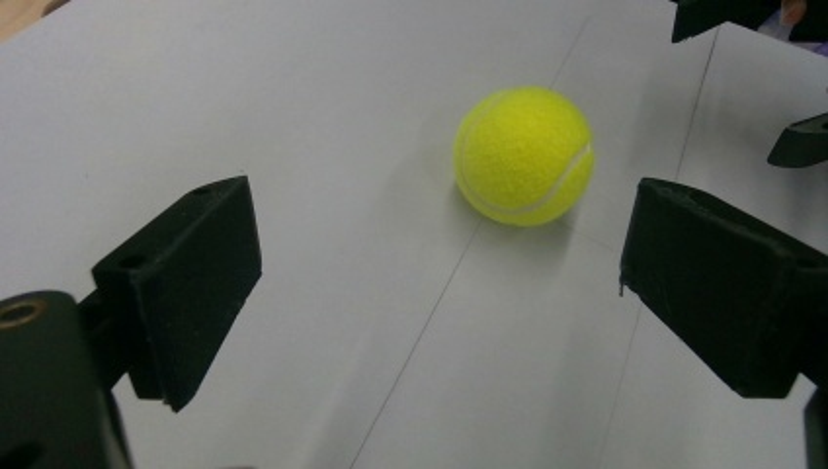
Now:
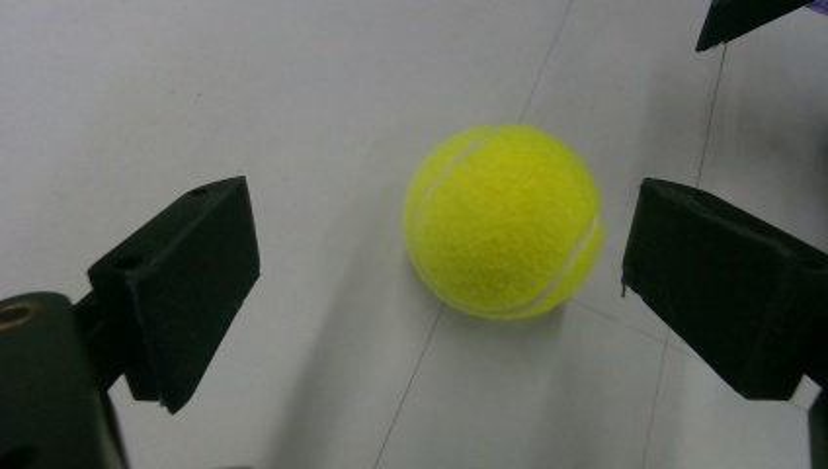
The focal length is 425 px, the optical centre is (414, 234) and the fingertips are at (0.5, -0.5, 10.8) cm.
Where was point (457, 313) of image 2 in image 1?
[491, 224]
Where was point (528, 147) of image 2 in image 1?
[541, 95]
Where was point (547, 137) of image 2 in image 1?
[555, 95]
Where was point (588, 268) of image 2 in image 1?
[586, 180]
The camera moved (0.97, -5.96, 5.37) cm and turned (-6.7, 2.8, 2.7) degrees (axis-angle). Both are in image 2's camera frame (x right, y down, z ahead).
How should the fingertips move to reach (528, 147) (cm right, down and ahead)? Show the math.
In image 1: (541, 95)
Lens distortion: small
Corrected for the turn = (541, 95) rotated by (6.7, -2.8, -2.7) degrees = (516, 34)
Parallax in y = 34 - 147 = -113 px
Pixels from centre = 34 - 234 = -200 px
Depth = (focal length · move down - pixels from centre · move ahead) / parallax = (425 · (-5.96) - (-200) · 5.37) / (-113) = (-2533 - (-1074)) / (-113) = -1459 / (-113) = 12.9 cm
Right of the camera = (x - centre x) · depth / focal length = (528 - 414) · 12.9 / 425 = 3.5 cm
Down from the camera = (y - centre y) · depth / focal length = (147 - 234) · 12.9 / 425 = -2.6 cm
From the fingertips = (right, down, depth) - fingertips = (3.5, -2.6, 12.9) - (0.5, -0.5, 10.8) = (3.0, -2.1, 2.1) cm
Would closing now pinch that exact spot? no
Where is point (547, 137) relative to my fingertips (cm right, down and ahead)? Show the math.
In image 1: (555, 95)
Lens distortion: small
Corrected for the turn = (555, 95) rotated by (6.7, -2.8, -2.7) degrees = (530, 34)
Parallax in y = 34 - 137 = -103 px
Pixels from centre = 34 - 234 = -200 px
Depth = (focal length · move down - pixels from centre · move ahead) / parallax = (425 · (-5.96) - (-200) · 5.37) / (-103) = (-2533 - (-1074)) / (-103) = -1459 / (-103) = 14.2 cm
Right of the camera = (x - centre x) · depth / focal length = (547 - 414) · 14.2 / 425 = 4.4 cm
Down from the camera = (y - centre y) · depth / focal length = (137 - 234) · 14.2 / 425 = -3.2 cm
From the fingertips = (right, down, depth) - fingertips = (4.4, -3.2, 14.2) - (0.5, -0.5, 10.8) = (3.9, -2.7, 3.4) cm
Would closing now pinch that exact spot? no
